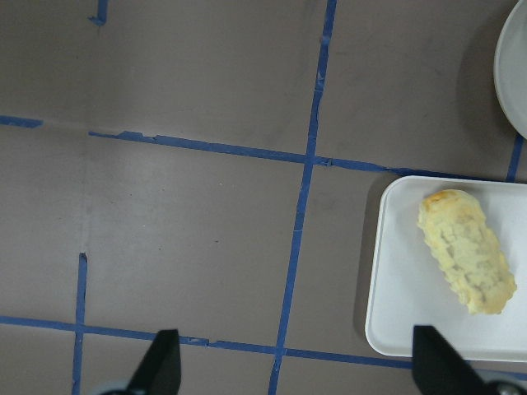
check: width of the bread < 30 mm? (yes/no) no
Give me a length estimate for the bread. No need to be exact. 152 mm
